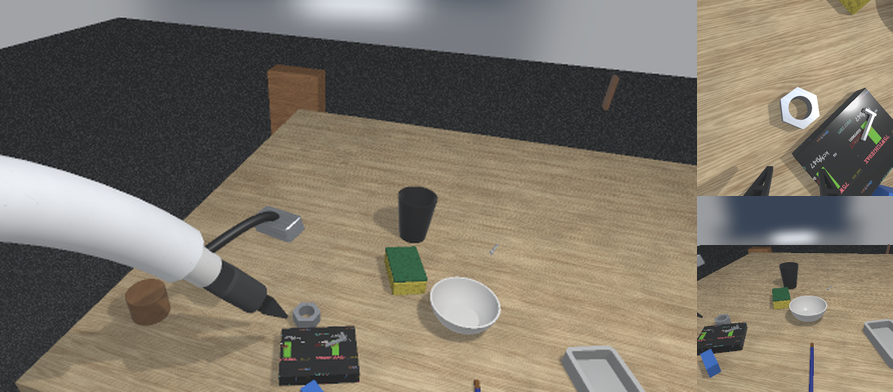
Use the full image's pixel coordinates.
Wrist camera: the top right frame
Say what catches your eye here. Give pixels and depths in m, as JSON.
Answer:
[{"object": "box", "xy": [850, 152], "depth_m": 0.153}, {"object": "nut", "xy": [809, 103], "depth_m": 0.162}, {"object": "hex key", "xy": [868, 123], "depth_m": 0.157}]

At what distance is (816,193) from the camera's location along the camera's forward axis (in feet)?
0.530

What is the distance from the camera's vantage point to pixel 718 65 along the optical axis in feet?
0.550

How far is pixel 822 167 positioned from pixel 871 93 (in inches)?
4.50

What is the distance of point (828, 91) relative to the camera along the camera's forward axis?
0.602 feet

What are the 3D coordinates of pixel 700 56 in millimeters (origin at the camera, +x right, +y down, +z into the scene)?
(-104, -45, 166)

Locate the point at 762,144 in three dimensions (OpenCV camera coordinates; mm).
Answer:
(-34, 50, 161)

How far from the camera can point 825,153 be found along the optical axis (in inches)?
5.86

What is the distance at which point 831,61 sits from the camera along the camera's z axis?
0.626 feet

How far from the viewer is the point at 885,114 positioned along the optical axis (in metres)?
0.167

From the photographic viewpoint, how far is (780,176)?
15.9cm

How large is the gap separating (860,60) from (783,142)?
0.478ft

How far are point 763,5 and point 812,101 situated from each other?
13.7 centimetres

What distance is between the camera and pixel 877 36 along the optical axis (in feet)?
0.686

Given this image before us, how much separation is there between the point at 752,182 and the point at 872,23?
253mm
